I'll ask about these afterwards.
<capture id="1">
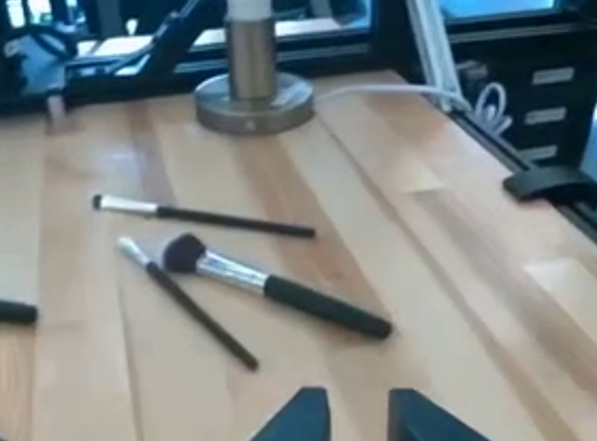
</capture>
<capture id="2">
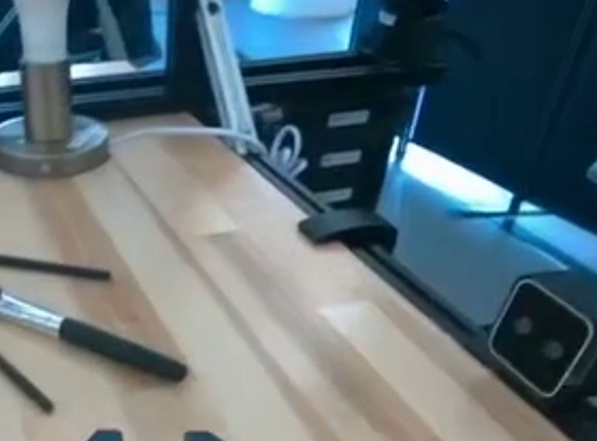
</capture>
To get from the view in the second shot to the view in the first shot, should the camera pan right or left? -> Left.
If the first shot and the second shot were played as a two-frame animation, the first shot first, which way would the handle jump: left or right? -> Left.
